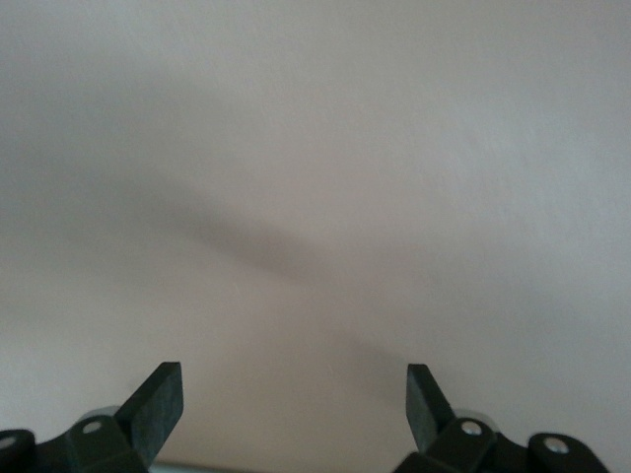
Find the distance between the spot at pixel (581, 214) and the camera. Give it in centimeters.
26.0 centimeters
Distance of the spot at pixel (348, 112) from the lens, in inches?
9.8 inches
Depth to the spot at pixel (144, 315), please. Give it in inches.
11.4 inches
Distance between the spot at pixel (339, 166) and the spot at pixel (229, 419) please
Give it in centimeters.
22.4 centimeters
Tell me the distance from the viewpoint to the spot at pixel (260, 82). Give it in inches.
9.6 inches
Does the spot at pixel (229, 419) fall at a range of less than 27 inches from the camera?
Yes
